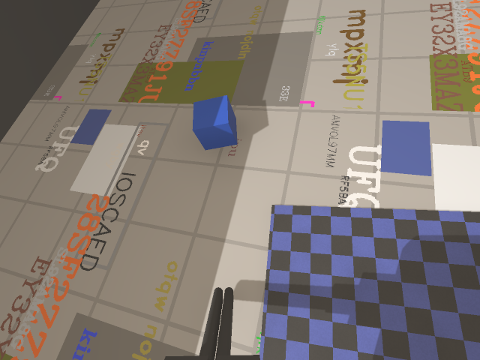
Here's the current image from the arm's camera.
Q: Guess how far pixel (239, 102) is from the lens.
A: 238 millimeters
Q: What is the Euclidean distance from the gripper fingertips to the cube at (214, 123)?
A: 115 millimeters
Q: Determine the lateral and vertical displacement of the end effector required to align it with pixel (8, 301) in the gripper's frame.
A: left 163 millimeters / down 23 millimeters
Q: The distance from the gripper fingertips to pixel (220, 143) is what?
A: 112 millimeters
Q: By how much, and which way, is pixel (239, 102) off to the side of the gripper?
A: right 9 millimeters
